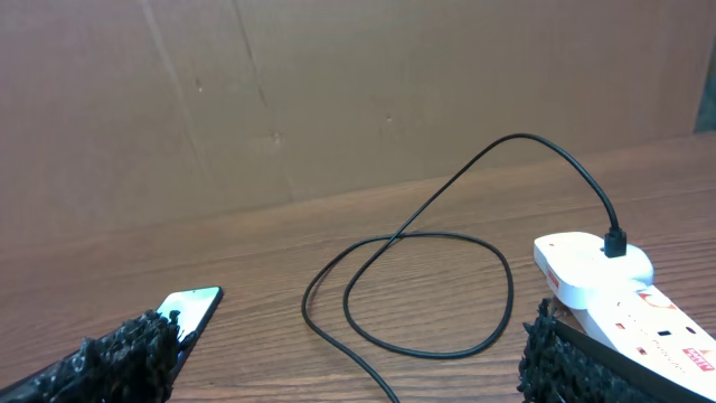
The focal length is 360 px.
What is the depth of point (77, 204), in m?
0.698
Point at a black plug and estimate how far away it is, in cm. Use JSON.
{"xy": [615, 239], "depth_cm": 27.4}
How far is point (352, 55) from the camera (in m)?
0.553
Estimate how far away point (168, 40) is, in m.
0.560
